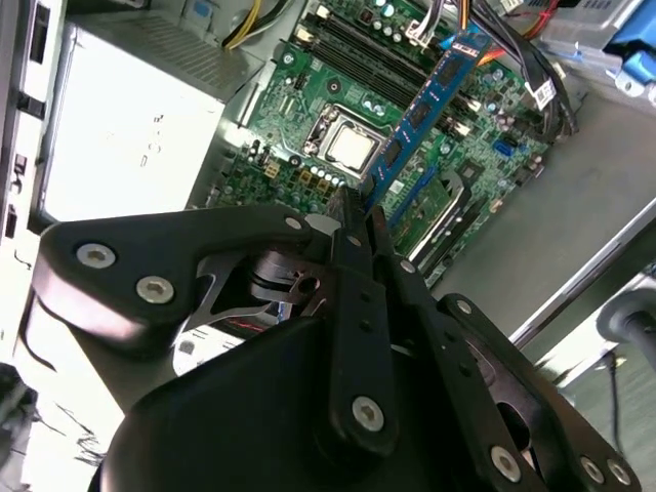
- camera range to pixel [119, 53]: 20 centimeters
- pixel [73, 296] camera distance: 7 centimeters
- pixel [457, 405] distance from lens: 8 centimeters
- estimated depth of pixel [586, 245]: 28 centimeters
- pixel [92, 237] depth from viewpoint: 8 centimeters
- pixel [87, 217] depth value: 25 centimeters
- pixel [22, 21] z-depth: 18 centimeters
